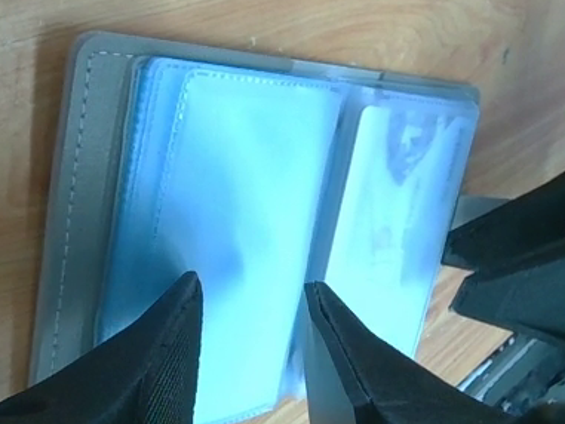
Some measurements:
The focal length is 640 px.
Q1. The point at <378, 17> — depth? (in centimeters) Just the number.
A1. 18.5

Q2. I'm wondering how far the point at <546, 291> is from the card holder located at <61, 220>. (in centimeters) Just the number.
A2. 14.4

Q3. The point at <349, 9> is less than 22 centimeters from camera, true? Yes or no?
A3. Yes.

Q4. Which of the card holder located at <61, 220> and the point at <362, 40> is at the front, depth-wise?
A4. card holder located at <61, 220>

Q5. Give the depth of the point at <559, 202> relative to the camera. (in centimeters) Just the number.
A5. 21.7

Q6. how far behind the point at <421, 396>, depth-wise, is the point at <418, 33>? (in centimeters) Just the number.
A6. 12.0

